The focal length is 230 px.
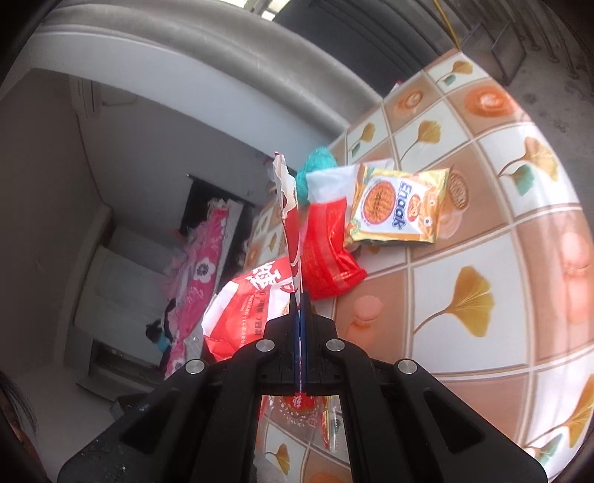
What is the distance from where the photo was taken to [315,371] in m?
0.070

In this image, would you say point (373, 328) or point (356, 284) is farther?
point (356, 284)

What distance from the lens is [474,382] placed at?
0.097 m

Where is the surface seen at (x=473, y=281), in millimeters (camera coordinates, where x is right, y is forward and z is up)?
(126, 132, -27)

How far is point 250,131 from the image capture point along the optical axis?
0.902m

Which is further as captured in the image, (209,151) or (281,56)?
(209,151)

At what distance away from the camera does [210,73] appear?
0.643 metres

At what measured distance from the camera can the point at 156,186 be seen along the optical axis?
2328 mm

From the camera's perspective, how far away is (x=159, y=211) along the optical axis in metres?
2.800

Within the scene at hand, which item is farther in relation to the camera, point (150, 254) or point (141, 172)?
point (150, 254)

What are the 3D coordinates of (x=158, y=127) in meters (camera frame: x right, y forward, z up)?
(-1.305, 1.572, 1.048)

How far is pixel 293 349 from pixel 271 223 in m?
0.536

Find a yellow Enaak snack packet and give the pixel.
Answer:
[401,203]

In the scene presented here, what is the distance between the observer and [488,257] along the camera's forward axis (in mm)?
127

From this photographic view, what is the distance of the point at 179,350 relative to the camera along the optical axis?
166.8 centimetres

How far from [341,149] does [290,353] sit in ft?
1.317

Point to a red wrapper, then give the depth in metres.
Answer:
(329, 249), 0.240 metres

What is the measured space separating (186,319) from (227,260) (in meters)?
0.689

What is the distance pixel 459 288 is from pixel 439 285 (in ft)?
0.065
